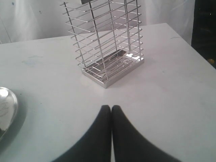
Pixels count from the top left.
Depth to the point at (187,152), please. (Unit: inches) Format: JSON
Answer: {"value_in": 10.0}
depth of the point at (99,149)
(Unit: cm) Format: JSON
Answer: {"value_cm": 6.7}
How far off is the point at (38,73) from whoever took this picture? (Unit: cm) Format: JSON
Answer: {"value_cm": 49.3}
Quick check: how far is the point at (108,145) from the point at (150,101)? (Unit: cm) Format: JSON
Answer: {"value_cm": 27.3}
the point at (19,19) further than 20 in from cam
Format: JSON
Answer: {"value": true}
